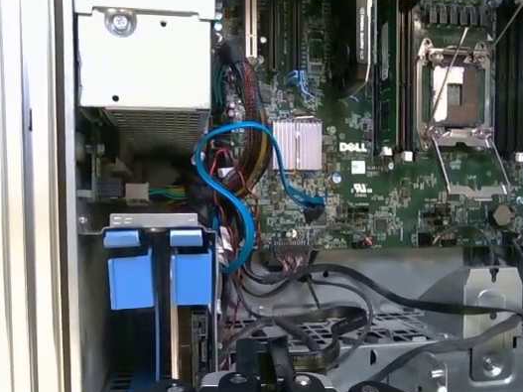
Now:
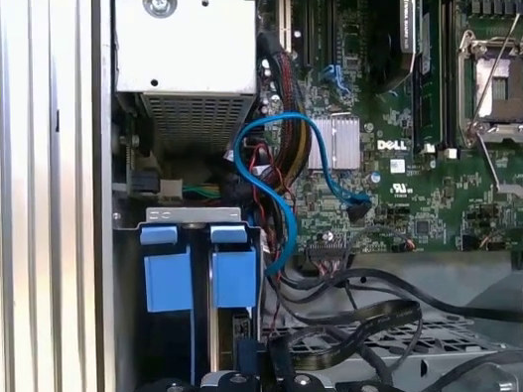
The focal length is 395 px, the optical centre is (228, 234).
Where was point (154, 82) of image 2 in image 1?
[115, 98]
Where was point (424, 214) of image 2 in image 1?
[382, 213]
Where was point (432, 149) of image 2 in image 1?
[389, 152]
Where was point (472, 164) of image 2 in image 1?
[428, 165]
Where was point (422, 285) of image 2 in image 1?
[380, 279]
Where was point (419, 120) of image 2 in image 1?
[378, 124]
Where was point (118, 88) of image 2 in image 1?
[81, 103]
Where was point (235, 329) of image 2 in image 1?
[193, 325]
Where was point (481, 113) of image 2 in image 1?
[437, 118]
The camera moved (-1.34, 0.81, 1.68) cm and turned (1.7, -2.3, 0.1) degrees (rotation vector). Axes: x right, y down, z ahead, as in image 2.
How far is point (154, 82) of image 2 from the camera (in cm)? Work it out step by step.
In image 1: (115, 98)
Lens distortion: small
Corrected for the turn = (115, 98) rotated by (-1.7, 2.3, -0.1) degrees = (133, 113)
Parallax in y = 113 − 82 = 31 px
Pixels from centre = 113 − 234 = -121 px
Depth = (focal length × move down − pixels from centre × move ahead) / parallax = (395 × 0.81 − (-121) × 1.68) / 31 = (319.95 − (-203.28)) / 31 = 523.23 / 31 = 16.9 cm
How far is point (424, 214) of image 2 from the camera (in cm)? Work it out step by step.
In image 1: (382, 213)
Lens distortion: small
Corrected for the turn = (382, 213) rotated by (-1.7, 2.3, -0.1) degrees = (400, 224)
Parallax in x = 400 − 424 = -24 px
Pixels from centre = 400 − 228 = 172 px
Depth = (focal length × move right − pixels from centre × move ahead) / parallax = (395 × (-1.34) − 172 × 1.68) / (-24) = (-529.3 − 288.96) / (-24) = -818.26 / (-24) = 34.1 cm
